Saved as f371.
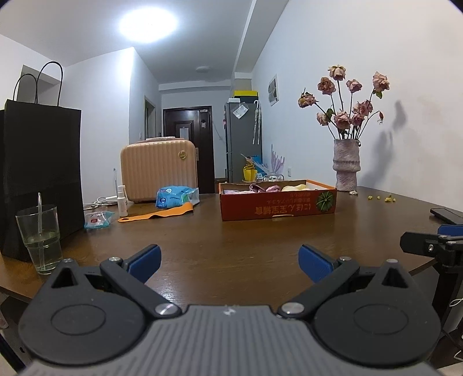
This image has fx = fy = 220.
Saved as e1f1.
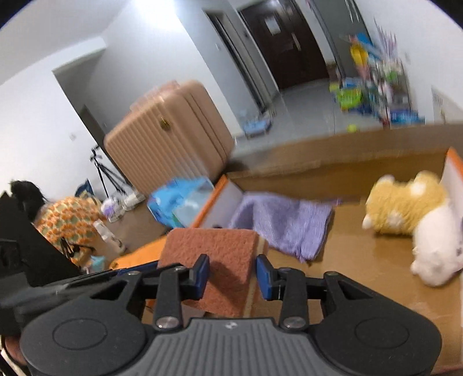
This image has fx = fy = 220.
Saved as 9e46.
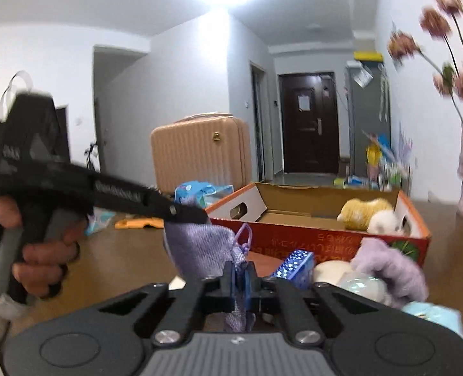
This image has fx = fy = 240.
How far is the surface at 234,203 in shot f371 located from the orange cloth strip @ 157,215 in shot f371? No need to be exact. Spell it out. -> twenty-four centimetres
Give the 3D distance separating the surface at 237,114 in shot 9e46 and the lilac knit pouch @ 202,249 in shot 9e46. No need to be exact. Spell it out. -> three hundred thirteen centimetres
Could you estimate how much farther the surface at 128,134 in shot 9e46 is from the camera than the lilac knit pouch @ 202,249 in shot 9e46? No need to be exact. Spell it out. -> three hundred fifty-eight centimetres
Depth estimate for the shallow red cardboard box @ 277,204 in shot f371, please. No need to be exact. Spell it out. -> fifty-five centimetres
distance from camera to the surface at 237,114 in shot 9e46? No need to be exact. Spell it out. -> three hundred thirteen centimetres
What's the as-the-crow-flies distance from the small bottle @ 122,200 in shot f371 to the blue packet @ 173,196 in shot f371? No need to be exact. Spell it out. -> eighteen centimetres
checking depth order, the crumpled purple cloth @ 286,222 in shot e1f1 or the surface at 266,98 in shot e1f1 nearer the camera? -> the crumpled purple cloth @ 286,222 in shot e1f1
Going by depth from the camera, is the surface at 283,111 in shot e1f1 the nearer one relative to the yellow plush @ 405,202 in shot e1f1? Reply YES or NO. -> NO
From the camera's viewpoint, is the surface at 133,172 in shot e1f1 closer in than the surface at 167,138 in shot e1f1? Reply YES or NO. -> NO
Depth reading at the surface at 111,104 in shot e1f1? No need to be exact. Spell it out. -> three hundred five centimetres
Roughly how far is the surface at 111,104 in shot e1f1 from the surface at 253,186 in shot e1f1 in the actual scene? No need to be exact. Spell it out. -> three hundred ninety-four centimetres
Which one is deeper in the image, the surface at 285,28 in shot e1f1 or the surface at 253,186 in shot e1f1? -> the surface at 285,28 in shot e1f1
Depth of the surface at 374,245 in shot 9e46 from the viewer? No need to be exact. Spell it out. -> twenty-two centimetres
